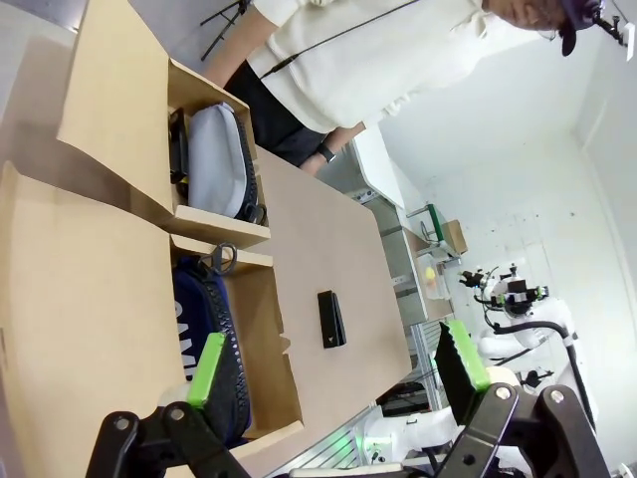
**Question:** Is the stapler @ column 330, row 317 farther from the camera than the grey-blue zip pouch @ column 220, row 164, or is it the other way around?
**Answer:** That would be the stapler.

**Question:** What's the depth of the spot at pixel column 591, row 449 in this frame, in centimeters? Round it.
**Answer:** Roughly 6 cm from the viewpoint.

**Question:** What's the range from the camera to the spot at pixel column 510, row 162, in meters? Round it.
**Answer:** Roughly 3.12 m from the viewpoint.

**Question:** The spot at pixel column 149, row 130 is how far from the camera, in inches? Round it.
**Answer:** That's 14 in.

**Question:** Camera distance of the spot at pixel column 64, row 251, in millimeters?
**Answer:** Somewhere near 212 mm.

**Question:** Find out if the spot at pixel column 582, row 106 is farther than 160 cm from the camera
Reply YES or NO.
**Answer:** YES

